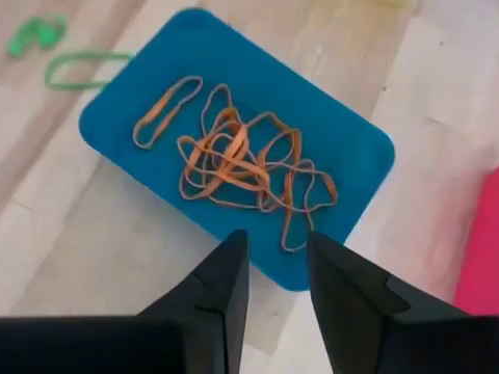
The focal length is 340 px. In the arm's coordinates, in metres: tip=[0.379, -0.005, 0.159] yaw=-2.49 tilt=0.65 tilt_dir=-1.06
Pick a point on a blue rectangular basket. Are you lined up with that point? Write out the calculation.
Blue rectangular basket: at (197, 47)
Going straight down, the gripper lands at: (237, 269)
Error right in the picture ≈ -0.038 m
Error up in the picture ≈ 0.171 m
Picture right, in the arm's axes = (cos(yaw), sin(yaw)) = (cos(-2.49), sin(-2.49)) = (-0.795, -0.606)
Picture up, in the arm's axes = (-sin(yaw), cos(yaw)) = (0.606, -0.795)
Move = error right × picture right + error up × picture up = -0.038 × (-0.795, -0.606) + 0.171 × (0.606, -0.795) = (0.134, -0.113) m
Target = tip + move = (0.379, -0.005) + (0.134, -0.113) = (0.513, -0.118) m
Distance to move = √(0.134² + (-0.113)²) = 0.175 m
Lined up (within 0.02 m)? 0.175 ≥ 0.02, so no
